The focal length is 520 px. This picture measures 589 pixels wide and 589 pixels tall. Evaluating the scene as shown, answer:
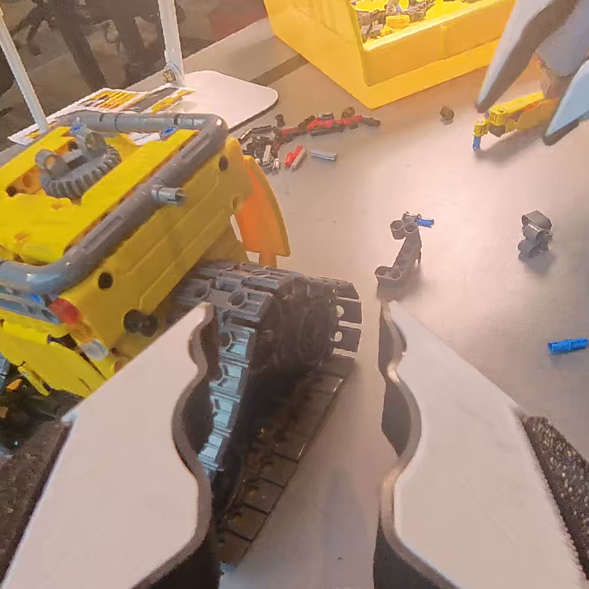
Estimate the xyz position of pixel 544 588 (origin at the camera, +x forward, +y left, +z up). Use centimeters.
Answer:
(6.1, -3.2, -3.8)

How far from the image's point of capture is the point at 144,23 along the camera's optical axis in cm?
258.2

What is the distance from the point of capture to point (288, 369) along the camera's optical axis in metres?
0.22

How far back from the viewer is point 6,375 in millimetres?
220

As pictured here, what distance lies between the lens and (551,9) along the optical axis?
0.24m

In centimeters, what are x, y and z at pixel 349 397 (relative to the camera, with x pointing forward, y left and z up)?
(23.3, -2.6, -4.9)

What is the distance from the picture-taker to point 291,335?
214 mm

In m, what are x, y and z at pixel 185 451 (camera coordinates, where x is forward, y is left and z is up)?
(0.087, 0.019, -0.028)

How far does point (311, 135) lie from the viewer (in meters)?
0.44

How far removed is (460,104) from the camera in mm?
416

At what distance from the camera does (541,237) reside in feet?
0.88

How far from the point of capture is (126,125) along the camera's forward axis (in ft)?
0.72
